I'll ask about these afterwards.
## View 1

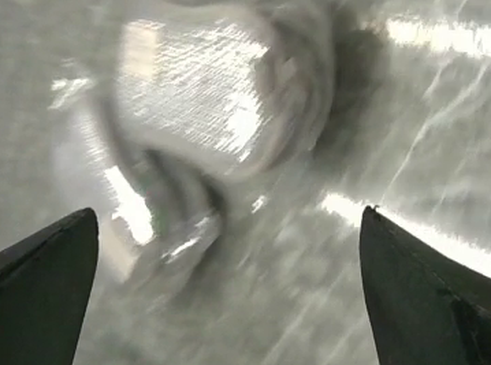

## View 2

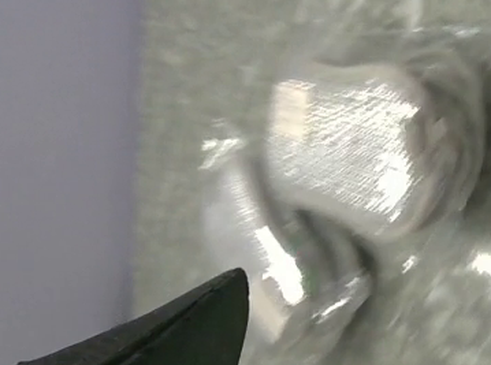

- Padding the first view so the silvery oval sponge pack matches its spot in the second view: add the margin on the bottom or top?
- top
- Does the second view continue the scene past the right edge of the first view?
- no
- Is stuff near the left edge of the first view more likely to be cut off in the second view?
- no
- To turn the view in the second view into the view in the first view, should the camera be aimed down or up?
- down
